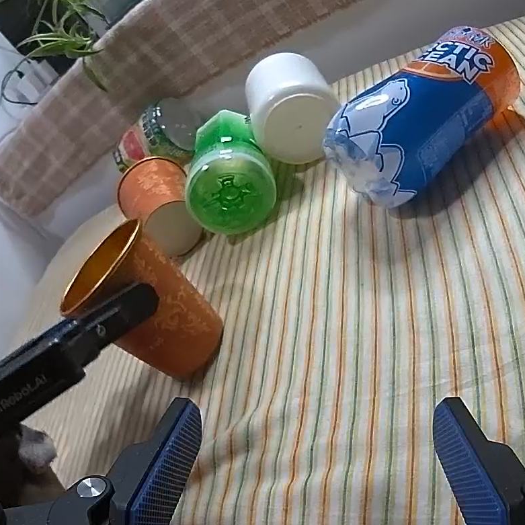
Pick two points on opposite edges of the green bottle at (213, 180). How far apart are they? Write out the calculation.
Physical size ≈ 6.1 cm
Opposite edges: (185, 195), (264, 156)
Size in pixels = sqrt((264 - 185)^2 + (195 - 156)^2) = 88 px
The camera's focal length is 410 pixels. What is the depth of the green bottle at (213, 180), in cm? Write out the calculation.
Distance from the camera = focal length * physical size / size in pixels = 410 * 6.1 / 88 = 28.4 cm
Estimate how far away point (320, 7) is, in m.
0.365
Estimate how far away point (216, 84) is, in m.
0.441
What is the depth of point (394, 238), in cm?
22.8
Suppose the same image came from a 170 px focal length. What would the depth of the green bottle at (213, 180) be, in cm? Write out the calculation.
Distance from the camera = focal length * physical size / size in pixels = 170 * 6.1 / 88 = 11.8 cm
